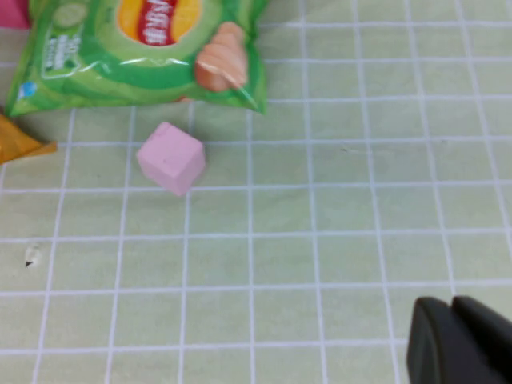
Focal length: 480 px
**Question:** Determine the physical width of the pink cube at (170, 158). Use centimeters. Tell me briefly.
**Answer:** Close to 4.8 centimeters.

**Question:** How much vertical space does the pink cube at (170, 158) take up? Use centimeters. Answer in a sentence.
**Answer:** It stands 3.6 centimeters high.

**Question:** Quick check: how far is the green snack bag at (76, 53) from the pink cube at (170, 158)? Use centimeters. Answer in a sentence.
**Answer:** It comes to 11.0 centimeters.

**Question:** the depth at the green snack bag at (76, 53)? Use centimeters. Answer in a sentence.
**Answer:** The depth is 36.8 centimeters.

